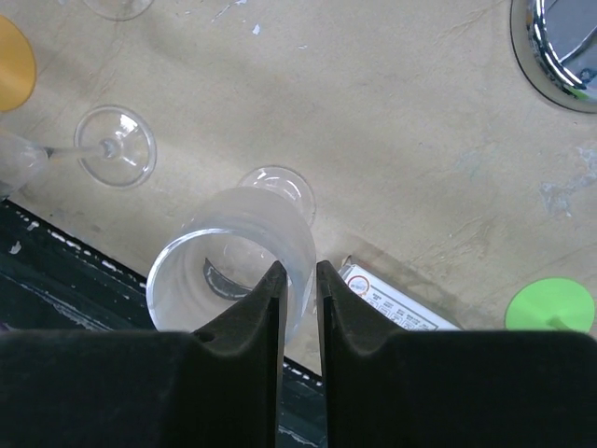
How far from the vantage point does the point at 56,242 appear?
0.327 metres

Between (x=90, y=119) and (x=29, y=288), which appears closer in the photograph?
(x=90, y=119)

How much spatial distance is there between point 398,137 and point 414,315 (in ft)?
0.459

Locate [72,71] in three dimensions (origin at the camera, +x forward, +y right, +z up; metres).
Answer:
(0.290, -0.186, 0.126)

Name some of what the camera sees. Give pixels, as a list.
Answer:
- glass [243,224]

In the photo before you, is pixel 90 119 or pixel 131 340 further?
pixel 90 119

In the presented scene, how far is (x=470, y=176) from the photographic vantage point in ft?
0.958

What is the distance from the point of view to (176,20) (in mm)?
275

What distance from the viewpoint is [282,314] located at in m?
0.104

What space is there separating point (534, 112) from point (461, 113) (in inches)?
2.19

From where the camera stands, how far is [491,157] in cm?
28.7

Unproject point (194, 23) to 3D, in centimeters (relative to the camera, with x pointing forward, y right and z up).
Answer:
(27.5, -8.4, 15.5)

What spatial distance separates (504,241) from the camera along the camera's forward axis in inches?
11.97

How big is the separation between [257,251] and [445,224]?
0.180m

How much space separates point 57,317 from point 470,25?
43.2 cm

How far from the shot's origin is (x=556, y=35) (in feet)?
0.808

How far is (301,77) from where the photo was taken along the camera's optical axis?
280 millimetres

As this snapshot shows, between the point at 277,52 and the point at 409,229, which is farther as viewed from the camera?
the point at 409,229
